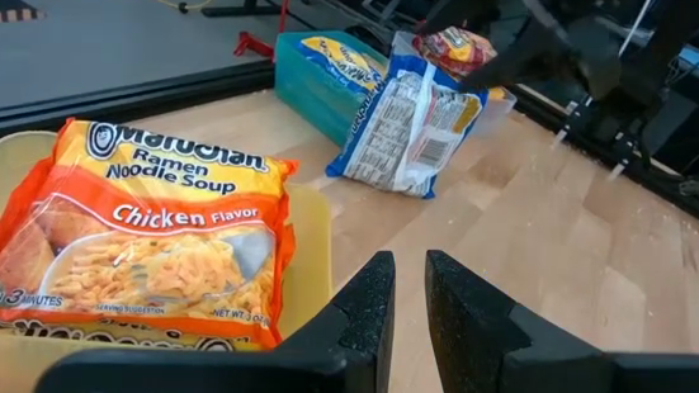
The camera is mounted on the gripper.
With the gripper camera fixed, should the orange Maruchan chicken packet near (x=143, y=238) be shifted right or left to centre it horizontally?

Right

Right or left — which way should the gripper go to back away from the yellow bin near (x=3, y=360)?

Right

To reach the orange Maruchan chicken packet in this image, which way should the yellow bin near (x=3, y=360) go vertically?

Up

